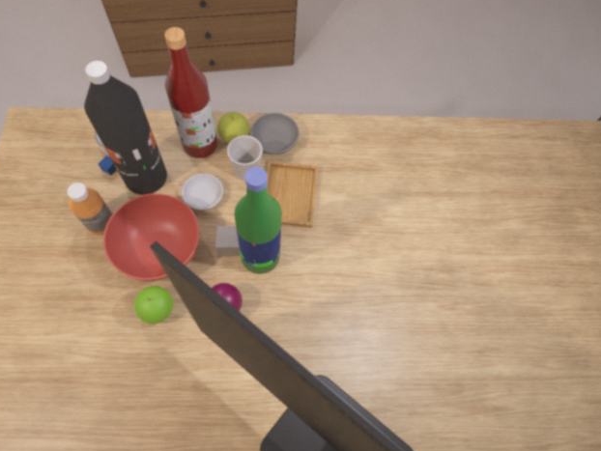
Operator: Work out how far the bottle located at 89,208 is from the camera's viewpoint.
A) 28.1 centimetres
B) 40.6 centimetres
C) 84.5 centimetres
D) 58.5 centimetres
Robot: C
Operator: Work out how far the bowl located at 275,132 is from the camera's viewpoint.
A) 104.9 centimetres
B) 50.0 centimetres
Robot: A
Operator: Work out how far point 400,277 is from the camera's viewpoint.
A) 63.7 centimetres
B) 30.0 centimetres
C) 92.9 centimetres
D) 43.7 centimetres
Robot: C
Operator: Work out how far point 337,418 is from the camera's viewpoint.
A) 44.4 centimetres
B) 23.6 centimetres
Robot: A
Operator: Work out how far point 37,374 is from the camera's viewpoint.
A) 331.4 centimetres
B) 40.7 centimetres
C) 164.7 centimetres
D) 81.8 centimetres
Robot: D
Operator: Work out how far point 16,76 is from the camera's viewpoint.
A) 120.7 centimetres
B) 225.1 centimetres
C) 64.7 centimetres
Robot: B
